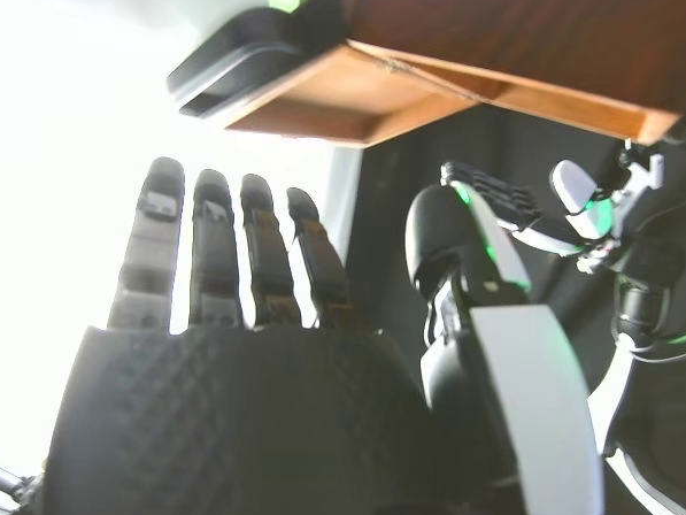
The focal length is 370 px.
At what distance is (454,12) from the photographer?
0.430 feet

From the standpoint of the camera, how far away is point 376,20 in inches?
5.58

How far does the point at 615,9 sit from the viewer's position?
4.34 inches

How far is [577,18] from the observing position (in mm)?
115

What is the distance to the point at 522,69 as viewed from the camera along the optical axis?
0.410 feet
